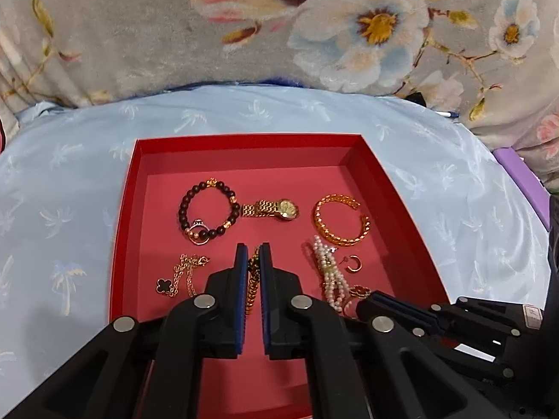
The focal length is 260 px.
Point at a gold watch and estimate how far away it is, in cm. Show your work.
Pixel: (285, 208)
Opposite edges: (241, 209), (298, 209)
Apparent size = 298 - 241 = 57 px
Real size ≈ 5.4 cm
Distance from the camera = focal length · real size / apparent size = 260 · 5.4 / 57 = 24.6 cm
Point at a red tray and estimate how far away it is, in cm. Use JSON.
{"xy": [247, 393], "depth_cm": 14.2}
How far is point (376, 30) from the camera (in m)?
0.305
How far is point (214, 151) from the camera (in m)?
0.261
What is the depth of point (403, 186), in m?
0.293
